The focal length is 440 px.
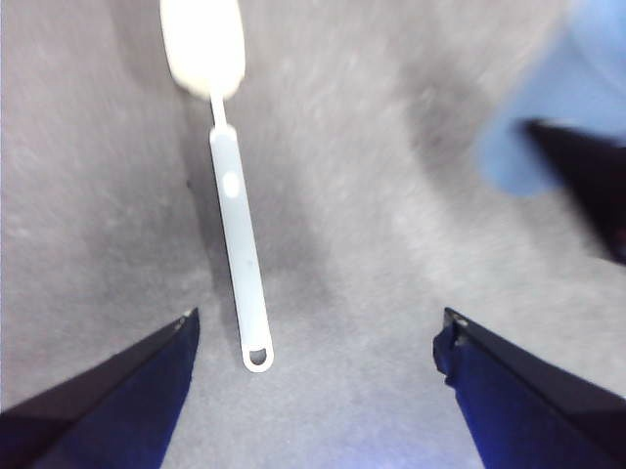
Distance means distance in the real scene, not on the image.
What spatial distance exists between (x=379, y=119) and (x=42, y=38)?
260 mm

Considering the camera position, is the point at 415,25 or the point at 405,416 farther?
the point at 415,25

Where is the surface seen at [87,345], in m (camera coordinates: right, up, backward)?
(-0.136, -0.065, -0.261)

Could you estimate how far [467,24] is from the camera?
18.00 inches

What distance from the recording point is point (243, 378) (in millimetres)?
280

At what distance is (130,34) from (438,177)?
269 millimetres

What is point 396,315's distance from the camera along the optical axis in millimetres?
326

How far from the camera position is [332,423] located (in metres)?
0.288

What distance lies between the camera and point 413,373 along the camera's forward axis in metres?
0.315

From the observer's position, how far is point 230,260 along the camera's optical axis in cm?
29.7

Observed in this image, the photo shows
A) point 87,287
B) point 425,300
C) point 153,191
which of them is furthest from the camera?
point 425,300

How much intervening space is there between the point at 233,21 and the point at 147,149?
109 mm

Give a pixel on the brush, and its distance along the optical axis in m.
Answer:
[238, 256], 0.295 m

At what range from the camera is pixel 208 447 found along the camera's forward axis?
263 millimetres

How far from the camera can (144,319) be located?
0.900ft

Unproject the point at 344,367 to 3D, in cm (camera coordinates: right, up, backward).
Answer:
(1.7, -9.0, -30.2)

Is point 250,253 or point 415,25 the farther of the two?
point 415,25

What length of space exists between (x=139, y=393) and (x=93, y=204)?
0.227 meters
